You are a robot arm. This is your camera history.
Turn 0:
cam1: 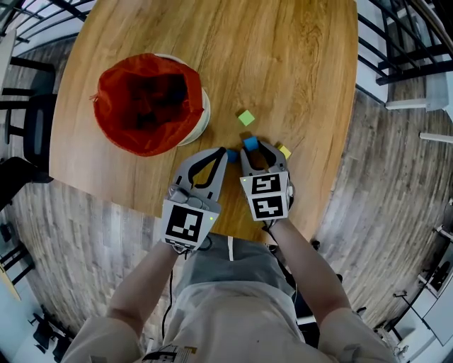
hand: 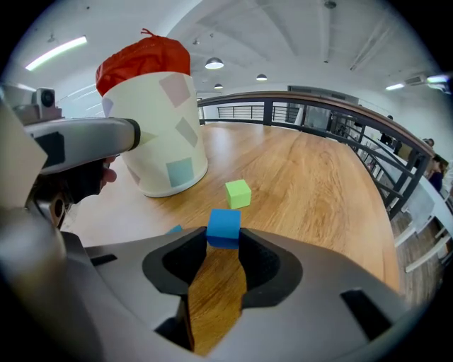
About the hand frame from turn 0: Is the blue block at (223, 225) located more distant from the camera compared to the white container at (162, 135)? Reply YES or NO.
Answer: NO
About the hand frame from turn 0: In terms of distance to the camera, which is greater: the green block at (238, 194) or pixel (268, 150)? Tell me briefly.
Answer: Pixel (268, 150), by depth.
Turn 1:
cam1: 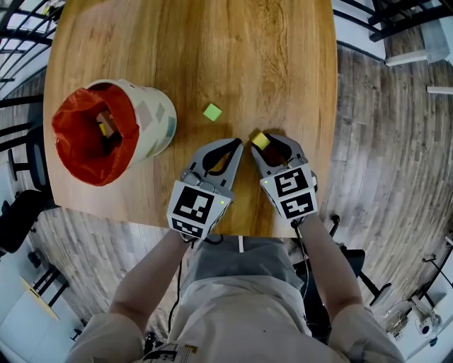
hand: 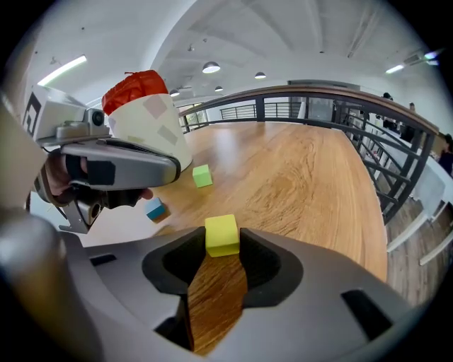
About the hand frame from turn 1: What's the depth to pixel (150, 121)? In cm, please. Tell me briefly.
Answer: Estimated at 18.7 cm.
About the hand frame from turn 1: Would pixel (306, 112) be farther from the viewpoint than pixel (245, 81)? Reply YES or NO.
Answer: NO
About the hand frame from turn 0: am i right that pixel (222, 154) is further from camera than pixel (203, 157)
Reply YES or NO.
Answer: YES
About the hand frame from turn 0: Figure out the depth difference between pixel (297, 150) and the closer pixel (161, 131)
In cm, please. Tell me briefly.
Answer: 17.9 cm.
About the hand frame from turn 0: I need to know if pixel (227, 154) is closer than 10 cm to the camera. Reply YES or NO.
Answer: NO
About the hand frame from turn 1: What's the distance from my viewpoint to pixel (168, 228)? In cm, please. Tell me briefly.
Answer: Roughly 13.9 cm from the viewpoint.
